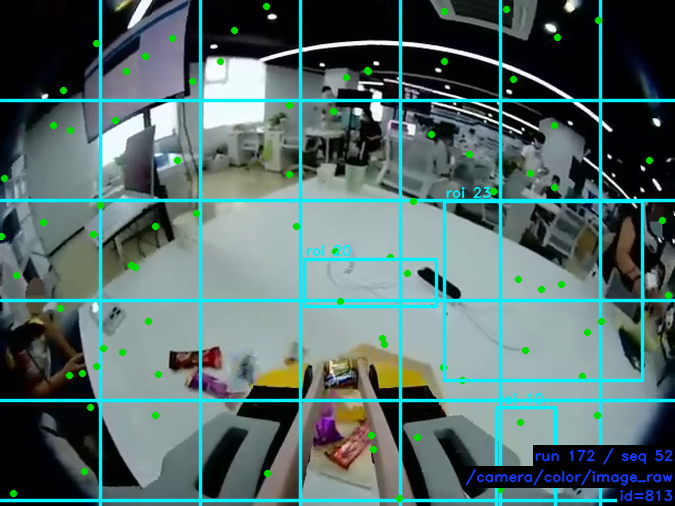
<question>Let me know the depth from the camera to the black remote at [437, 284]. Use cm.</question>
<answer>47.0 cm, roughly.</answer>
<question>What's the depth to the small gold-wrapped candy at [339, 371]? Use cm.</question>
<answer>11.3 cm or so.</answer>
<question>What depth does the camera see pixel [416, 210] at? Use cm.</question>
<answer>Somewhere near 82.8 cm.</answer>
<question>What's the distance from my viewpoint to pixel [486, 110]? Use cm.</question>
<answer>It's roughly 355.8 cm from the lens.</answer>
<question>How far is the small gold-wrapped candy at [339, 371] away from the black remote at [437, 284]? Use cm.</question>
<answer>About 41.8 cm, straight-line.</answer>
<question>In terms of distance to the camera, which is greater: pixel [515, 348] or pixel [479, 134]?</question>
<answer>Pixel [479, 134] is the more distant one.</answer>
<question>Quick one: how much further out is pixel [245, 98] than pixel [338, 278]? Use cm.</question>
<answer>326.1 cm, approximately.</answer>
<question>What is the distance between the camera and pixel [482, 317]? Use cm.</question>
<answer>Roughly 40.9 cm.</answer>
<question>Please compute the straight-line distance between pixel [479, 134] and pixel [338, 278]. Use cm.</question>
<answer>Close to 518.2 cm.</answer>
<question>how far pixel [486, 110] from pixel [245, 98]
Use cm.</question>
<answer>It comes to 565.4 cm.</answer>
